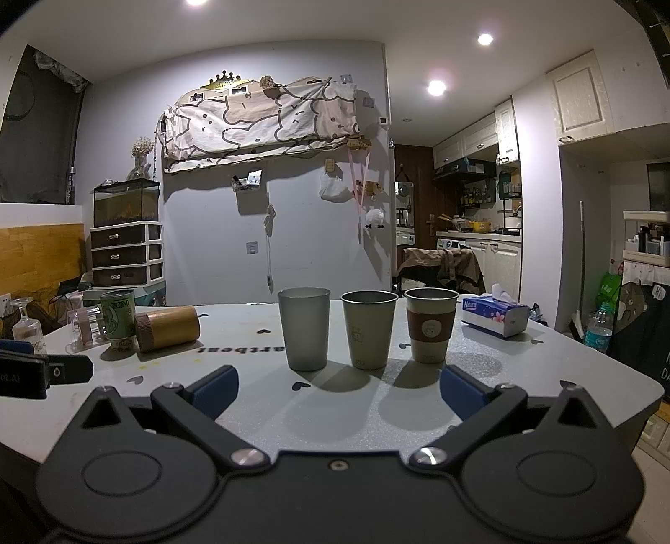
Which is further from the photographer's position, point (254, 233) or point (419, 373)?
point (254, 233)

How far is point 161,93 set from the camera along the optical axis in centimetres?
118.5

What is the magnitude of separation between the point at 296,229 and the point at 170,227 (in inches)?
24.91

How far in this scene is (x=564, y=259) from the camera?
1483 mm

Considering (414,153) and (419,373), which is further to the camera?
(414,153)

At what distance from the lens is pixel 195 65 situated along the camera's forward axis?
1177 millimetres

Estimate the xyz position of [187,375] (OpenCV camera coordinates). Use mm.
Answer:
(-227, 125, 405)

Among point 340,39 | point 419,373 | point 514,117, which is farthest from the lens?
point 514,117

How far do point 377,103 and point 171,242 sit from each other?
120.7 centimetres

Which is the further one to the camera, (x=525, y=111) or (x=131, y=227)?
(x=525, y=111)

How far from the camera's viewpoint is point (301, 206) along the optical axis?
138.2 centimetres

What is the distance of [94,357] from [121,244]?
90.9 centimetres

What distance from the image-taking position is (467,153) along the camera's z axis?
2.633m

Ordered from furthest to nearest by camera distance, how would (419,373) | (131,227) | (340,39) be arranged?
(340,39) → (131,227) → (419,373)

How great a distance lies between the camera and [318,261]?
1436mm

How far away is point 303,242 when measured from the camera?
4.644 ft

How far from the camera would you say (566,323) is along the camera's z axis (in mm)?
1566

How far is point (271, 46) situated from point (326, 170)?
0.773 m

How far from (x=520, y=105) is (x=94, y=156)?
2681 mm

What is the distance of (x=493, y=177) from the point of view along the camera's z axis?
2.837m

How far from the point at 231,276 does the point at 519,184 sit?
2061mm

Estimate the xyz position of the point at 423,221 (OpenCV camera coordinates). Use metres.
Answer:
(0.949, -0.811, 3.528)

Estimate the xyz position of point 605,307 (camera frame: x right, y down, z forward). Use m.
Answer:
(1.407, 0.088, 1.222)
